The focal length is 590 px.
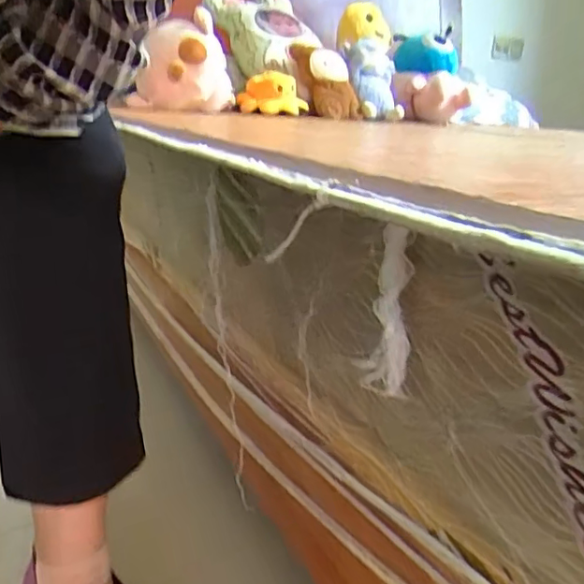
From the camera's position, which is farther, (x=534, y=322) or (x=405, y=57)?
(x=405, y=57)

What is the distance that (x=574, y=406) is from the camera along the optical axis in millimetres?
217

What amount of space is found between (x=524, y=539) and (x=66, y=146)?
1.180ft

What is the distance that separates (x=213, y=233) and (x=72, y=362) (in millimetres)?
167

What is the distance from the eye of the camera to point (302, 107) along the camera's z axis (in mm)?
1447

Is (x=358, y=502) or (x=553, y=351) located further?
(x=358, y=502)

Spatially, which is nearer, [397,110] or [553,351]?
[553,351]

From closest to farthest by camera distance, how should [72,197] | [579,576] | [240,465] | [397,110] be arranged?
[579,576] → [72,197] → [240,465] → [397,110]

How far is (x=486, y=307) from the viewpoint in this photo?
0.250 metres

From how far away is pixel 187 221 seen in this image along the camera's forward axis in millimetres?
623

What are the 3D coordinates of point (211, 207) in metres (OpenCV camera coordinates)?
(-0.073, -0.077, 0.536)

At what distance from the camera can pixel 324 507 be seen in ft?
1.271

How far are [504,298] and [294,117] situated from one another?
123.8cm

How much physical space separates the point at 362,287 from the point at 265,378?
164 millimetres

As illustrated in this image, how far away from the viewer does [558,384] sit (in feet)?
0.726

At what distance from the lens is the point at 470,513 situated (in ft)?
0.887

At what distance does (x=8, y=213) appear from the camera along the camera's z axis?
0.425 m

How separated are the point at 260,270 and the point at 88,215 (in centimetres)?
13.5

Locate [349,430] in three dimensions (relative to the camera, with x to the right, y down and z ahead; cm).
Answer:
(3.5, 8.4, 35.7)

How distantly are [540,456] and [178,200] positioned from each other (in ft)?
1.660

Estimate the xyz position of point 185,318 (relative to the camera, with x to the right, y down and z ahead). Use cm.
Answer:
(-11.6, 2.9, 64.2)

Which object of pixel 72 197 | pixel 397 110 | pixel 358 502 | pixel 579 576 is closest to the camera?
pixel 579 576

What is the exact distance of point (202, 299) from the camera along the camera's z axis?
574 millimetres
